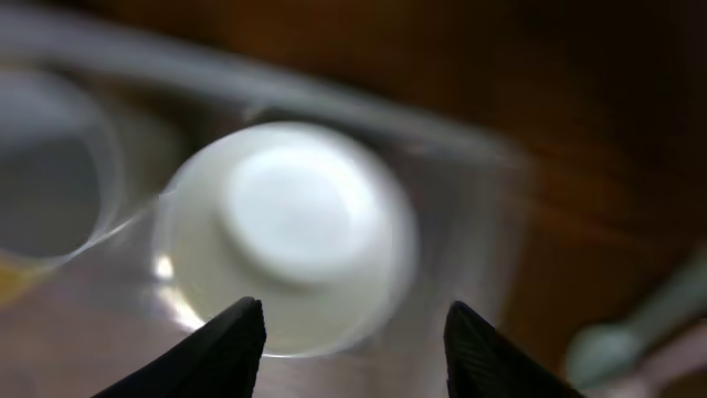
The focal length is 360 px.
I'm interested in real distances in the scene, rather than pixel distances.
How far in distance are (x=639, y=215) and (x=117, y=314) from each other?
1.235ft

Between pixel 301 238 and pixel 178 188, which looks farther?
pixel 301 238

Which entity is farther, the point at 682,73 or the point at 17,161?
the point at 682,73

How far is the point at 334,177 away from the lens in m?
0.232

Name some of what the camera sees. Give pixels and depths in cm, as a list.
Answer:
- white bowl (289, 234): 23.5 cm

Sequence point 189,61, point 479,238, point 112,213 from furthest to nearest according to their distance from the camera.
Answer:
point 479,238 → point 189,61 → point 112,213

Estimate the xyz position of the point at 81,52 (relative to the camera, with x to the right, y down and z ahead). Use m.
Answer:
(-0.169, -0.091, 0.222)

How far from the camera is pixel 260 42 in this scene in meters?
0.224

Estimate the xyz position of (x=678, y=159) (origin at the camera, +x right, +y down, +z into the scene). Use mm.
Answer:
(226, -26, 244)

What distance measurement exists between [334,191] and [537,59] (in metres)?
0.157

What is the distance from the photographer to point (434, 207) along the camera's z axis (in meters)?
0.246

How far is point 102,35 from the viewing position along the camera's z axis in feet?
0.725

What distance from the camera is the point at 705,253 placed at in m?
0.257

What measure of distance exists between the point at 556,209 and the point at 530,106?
0.241ft

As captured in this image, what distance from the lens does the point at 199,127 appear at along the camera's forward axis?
232 mm

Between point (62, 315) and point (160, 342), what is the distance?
0.071m

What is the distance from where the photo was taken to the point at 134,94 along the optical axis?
22.8 centimetres

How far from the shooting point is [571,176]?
0.244m
